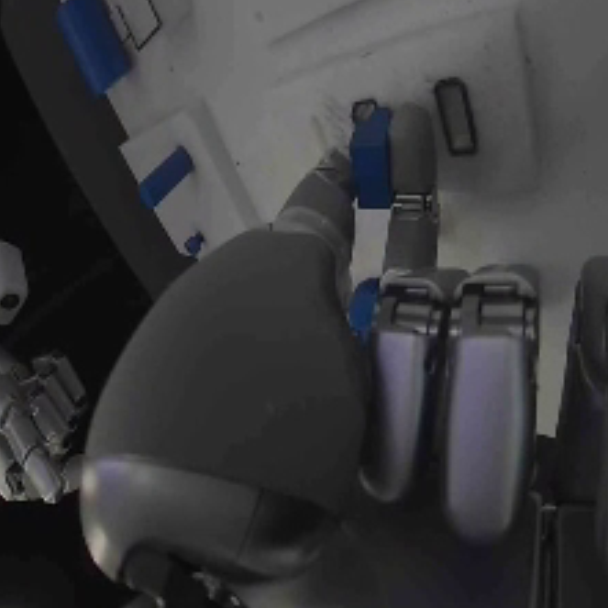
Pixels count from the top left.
- point x=169, y=86 distance to camera: 22.1 centimeters
- point x=452, y=127 camera distance: 11.4 centimeters
- more remote of point x=312, y=64 and point x=171, y=136: Point x=171, y=136
